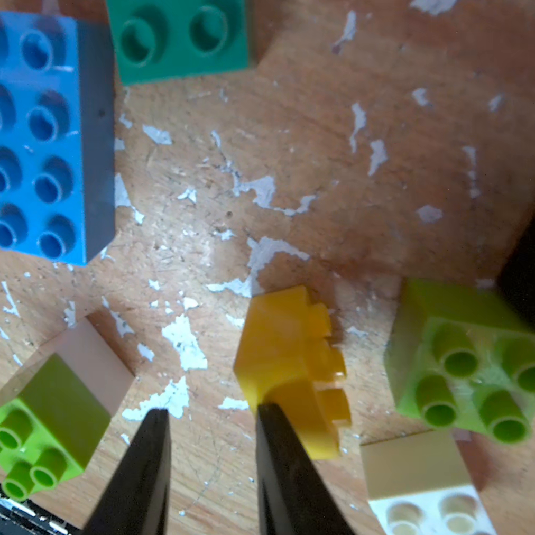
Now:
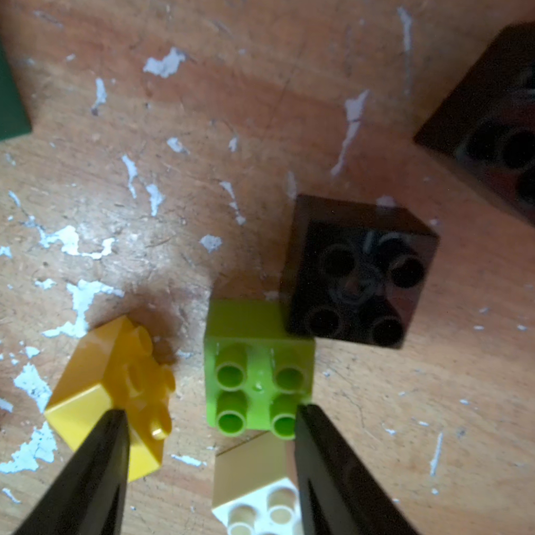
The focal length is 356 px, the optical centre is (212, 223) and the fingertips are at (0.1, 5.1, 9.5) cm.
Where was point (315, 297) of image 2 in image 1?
out of view
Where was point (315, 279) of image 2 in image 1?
out of view
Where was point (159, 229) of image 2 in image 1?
[371, 192]
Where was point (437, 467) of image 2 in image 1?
out of view
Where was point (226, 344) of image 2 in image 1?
[444, 329]
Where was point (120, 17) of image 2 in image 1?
out of view
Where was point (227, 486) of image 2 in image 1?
[385, 480]
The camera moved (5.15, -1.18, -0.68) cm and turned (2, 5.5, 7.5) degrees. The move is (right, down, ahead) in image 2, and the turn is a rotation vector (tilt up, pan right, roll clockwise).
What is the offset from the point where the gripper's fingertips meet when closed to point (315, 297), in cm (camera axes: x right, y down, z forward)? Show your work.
In image 1: out of view, so can't triangulate
Depth ≈ 9.4 cm
Right of the camera ≈ 2.7 cm
Down from the camera ≈ 1.8 cm
Offset = (right, down, depth) - fingertips = (2.7, 1.8, 9.4) - (0.1, 5.1, 9.5) = (2.6, -3.3, -0.1) cm
Between the fingers? no
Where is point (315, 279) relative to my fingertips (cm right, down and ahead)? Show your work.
In image 1: out of view, so can't triangulate
Depth ≈ 9.3 cm
Right of the camera = (x - centre x) × depth / focal length = (315 - 212) × 9.3 / 356 = 2.7 cm
Down from the camera = (y - centre y) × depth / focal length = (279 - 223) × 9.3 / 356 = 1.5 cm
Offset = (right, down, depth) - fingertips = (2.7, 1.5, 9.3) - (0.1, 5.1, 9.5) = (2.6, -3.6, -0.2) cm
Between the fingers? no
